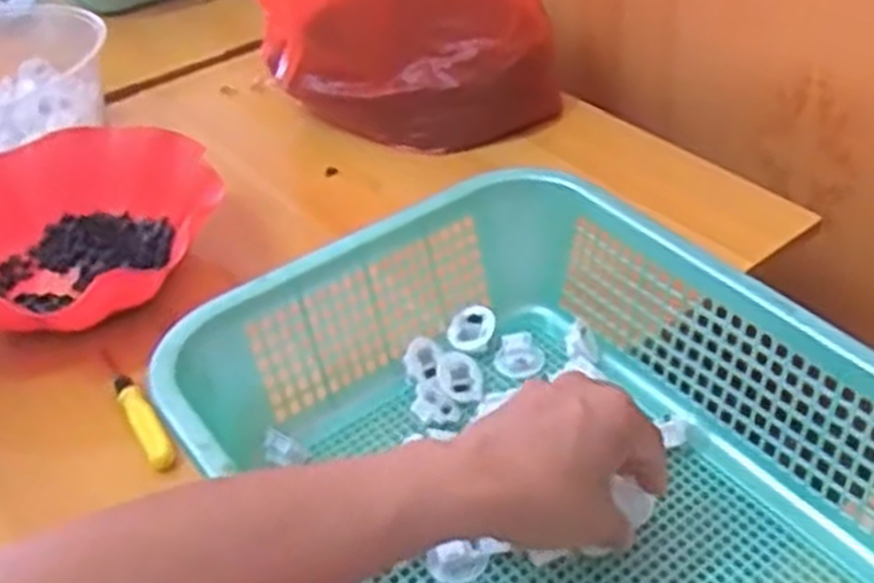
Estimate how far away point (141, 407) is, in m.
0.641
